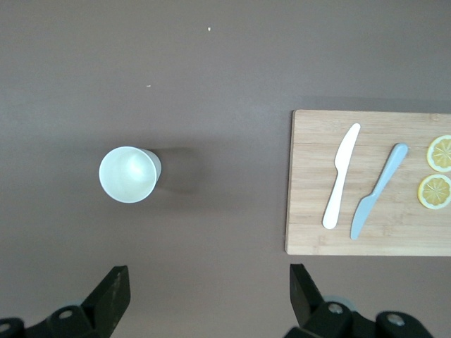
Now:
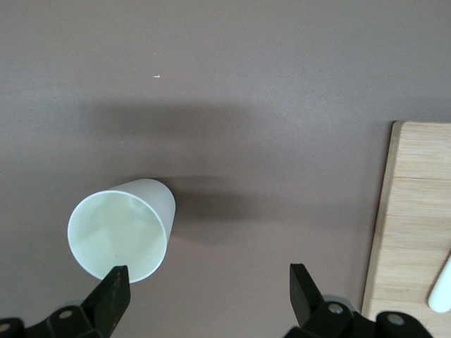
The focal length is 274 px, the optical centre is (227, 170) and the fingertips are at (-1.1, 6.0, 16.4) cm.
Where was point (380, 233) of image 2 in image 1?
[290, 179]
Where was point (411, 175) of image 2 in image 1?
[304, 142]
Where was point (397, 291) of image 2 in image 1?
[303, 217]
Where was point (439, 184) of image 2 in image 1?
[321, 146]
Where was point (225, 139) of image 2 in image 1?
[192, 123]
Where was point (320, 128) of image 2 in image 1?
[249, 115]
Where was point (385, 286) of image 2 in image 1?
[296, 214]
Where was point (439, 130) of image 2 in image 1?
[317, 114]
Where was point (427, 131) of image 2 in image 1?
[310, 114]
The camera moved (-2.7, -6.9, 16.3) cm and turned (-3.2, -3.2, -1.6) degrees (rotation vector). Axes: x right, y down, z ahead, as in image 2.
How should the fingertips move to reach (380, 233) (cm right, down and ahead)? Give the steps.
Match in image 1: (290, 179)
Lens distortion: small
With the camera's turn undone = (290, 179) rotated by (3.2, 3.2, 1.6) degrees = (306, 166)
Disparity in x = 306 - 380 = -74 px
Pixels from centre = 306 - 227 = 79 px
Depth = (focal length * move right - pixels from centre * move ahead) / disparity = (274 * (-2.7) - 79 * 16.3) / (-74) = (-739.8 - 1287.7) / (-74) = -2027.5 / (-74) = 27.4 cm
Right of the camera ≈ 15.6 cm
Down from the camera ≈ 6.4 cm
From the fingertips = (right, down, depth) - fingertips = (15.6, 6.4, 27.4) - (-1.1, 6.0, 16.4) = (16.7, 0.4, 11.0) cm
Is that point where the fingertips would close? no
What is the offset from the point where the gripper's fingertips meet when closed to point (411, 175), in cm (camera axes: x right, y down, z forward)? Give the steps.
Match in image 1: (304, 142)
Lens distortion: small
With the camera's turn undone = (304, 142) rotated by (3.2, 3.2, 1.6) degrees = (322, 128)
Disparity in x = 322 - 411 = -89 px
Pixels from centre = 322 - 227 = 95 px
Depth = (focal length * move right - pixels from centre * move ahead) / disparity = (274 * (-2.7) - 95 * 16.3) / (-89) = (-739.8 - 1548.5) / (-89) = -2288.3 / (-89) = 25.7 cm
Right of the camera ≈ 17.5 cm
Down from the camera ≈ 0.5 cm
From the fingertips = (right, down, depth) - fingertips = (17.5, 0.5, 25.7) - (-1.1, 6.0, 16.4) = (18.6, -5.5, 9.3) cm
Is that point where the fingertips would close? no
